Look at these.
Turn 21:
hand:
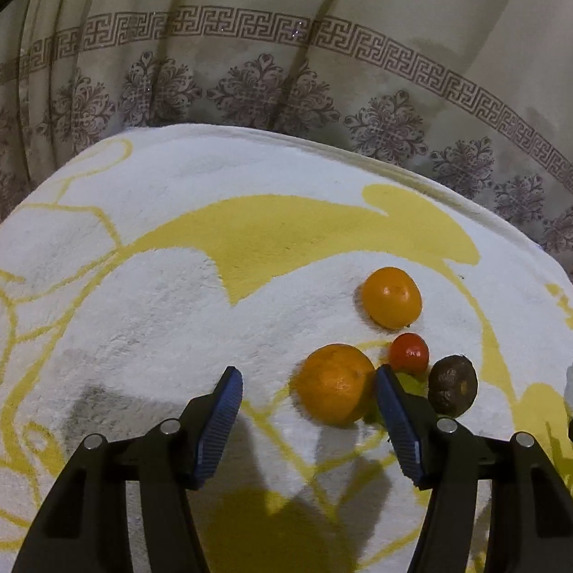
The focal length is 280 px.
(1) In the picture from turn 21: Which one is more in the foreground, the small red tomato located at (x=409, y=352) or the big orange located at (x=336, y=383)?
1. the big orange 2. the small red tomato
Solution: 1. the big orange
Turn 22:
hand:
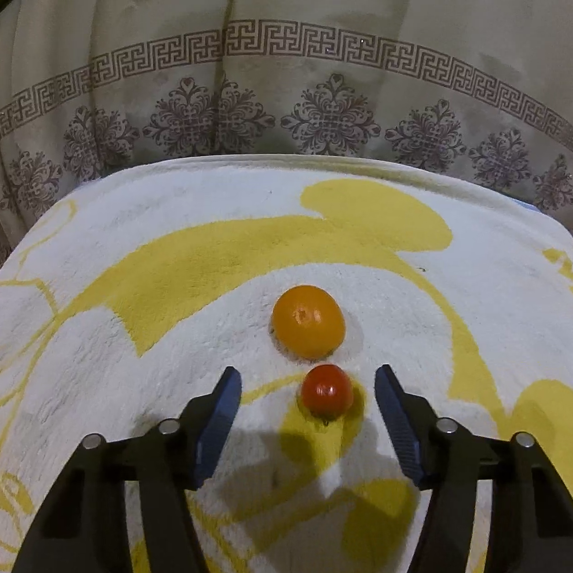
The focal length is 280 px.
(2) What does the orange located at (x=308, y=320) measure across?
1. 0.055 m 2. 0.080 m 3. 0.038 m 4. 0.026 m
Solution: 3. 0.038 m
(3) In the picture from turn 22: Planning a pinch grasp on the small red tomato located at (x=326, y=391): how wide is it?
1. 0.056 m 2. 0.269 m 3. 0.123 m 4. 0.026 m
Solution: 4. 0.026 m
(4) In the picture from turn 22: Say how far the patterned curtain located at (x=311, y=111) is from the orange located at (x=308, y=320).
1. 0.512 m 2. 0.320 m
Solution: 2. 0.320 m
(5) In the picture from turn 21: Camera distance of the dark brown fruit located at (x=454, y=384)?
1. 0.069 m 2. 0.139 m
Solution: 2. 0.139 m
